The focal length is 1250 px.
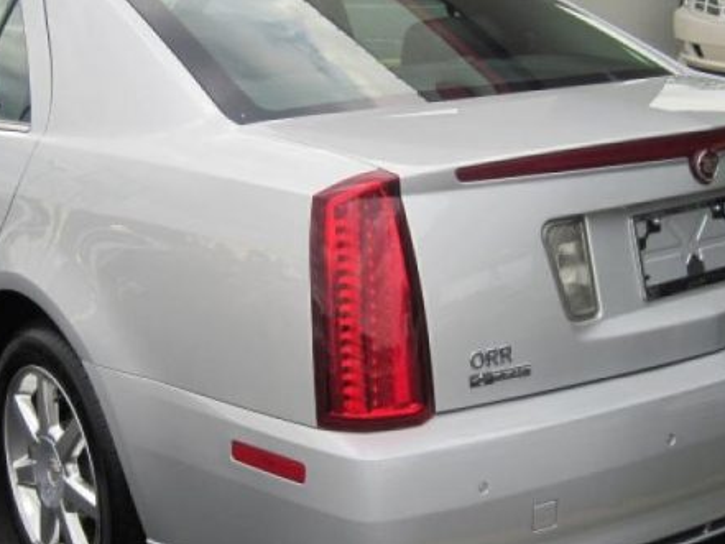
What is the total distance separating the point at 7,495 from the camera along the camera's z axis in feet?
11.1

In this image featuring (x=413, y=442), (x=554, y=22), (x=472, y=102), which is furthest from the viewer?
(x=554, y=22)

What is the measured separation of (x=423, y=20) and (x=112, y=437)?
1432mm

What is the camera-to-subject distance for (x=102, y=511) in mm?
2845

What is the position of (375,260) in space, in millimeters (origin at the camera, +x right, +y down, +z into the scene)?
(24, -22, 2347)

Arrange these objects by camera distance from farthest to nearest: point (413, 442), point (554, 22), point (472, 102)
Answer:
point (554, 22)
point (472, 102)
point (413, 442)

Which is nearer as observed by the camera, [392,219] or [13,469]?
[392,219]

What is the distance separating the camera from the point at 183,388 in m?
2.57

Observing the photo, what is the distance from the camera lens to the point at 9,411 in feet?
10.7

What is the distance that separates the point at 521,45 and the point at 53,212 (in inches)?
52.9

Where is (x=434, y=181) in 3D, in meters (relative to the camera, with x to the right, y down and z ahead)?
(0.14, -0.17, 2.40)

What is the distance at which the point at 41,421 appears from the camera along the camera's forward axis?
3151 mm

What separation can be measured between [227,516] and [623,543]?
789 millimetres

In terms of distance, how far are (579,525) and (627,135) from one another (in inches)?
31.8

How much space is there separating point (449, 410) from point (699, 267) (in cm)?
71

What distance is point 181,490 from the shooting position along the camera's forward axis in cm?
260

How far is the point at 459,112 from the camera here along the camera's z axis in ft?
9.32

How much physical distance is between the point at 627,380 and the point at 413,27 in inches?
50.1

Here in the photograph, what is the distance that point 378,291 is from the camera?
2346mm

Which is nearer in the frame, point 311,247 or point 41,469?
point 311,247

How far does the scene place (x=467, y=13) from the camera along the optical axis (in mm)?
3496

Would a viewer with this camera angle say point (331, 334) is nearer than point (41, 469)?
Yes

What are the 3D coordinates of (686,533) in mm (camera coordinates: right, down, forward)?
(667, 540, 2632)
